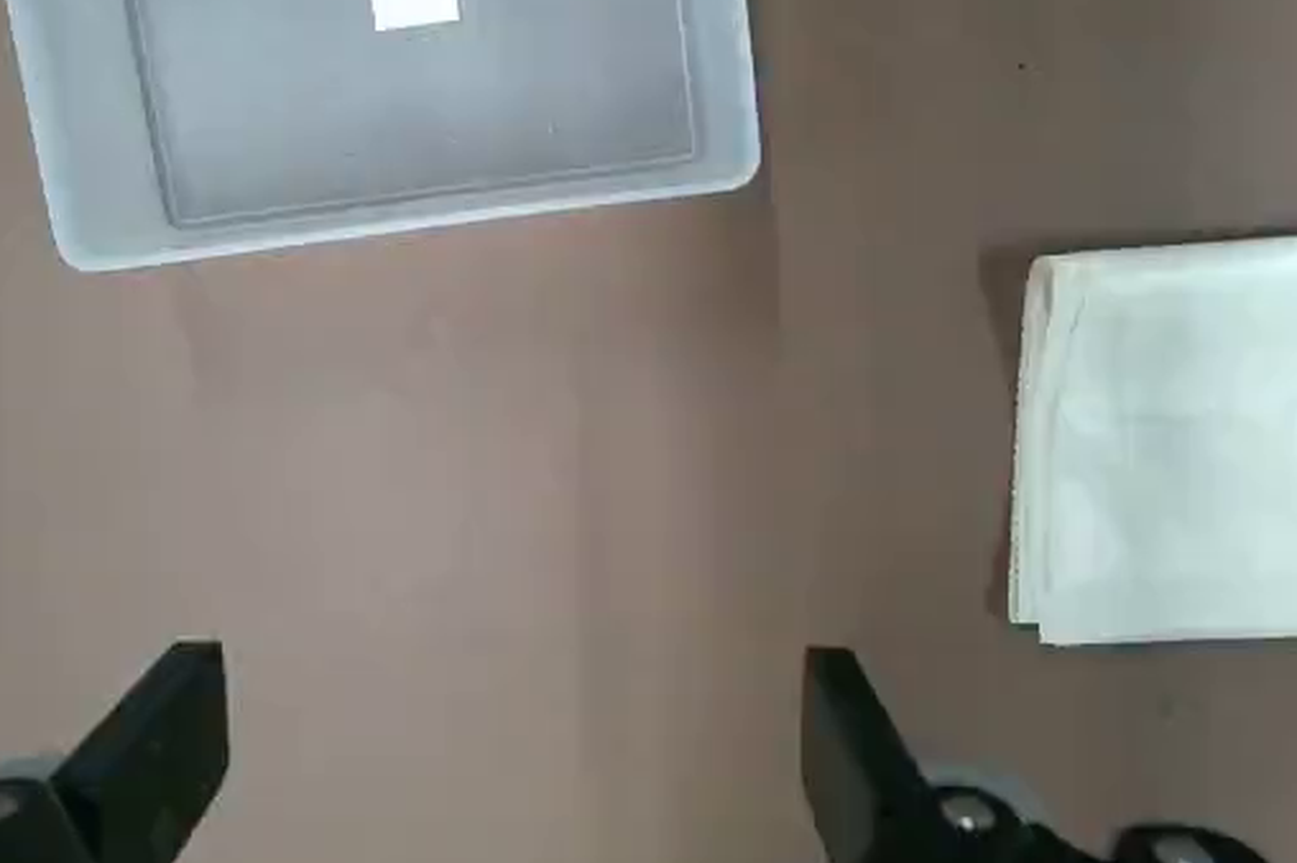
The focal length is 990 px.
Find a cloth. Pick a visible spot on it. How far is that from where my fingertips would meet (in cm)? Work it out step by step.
Where the fingertips would meet: at (521, 662), depth ≈ 15.6 cm
Cloth: at (1201, 384), depth ≈ 55.1 cm
Ahead = object depth - fingertip depth = 55.1 - 15.6 = 39.5 cm
Right of the fingertips ≈ 36.0 cm
Down from the fingertips ≈ -2.6 cm
Total distance = sqrt(ahead^2 + right^2 + down^2) = sqrt(39.5^2 + 36.0^2 + (-2.6)^2) = 53.5 cm
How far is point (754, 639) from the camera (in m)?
0.582
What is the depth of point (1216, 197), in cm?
54.4
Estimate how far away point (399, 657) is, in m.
0.583
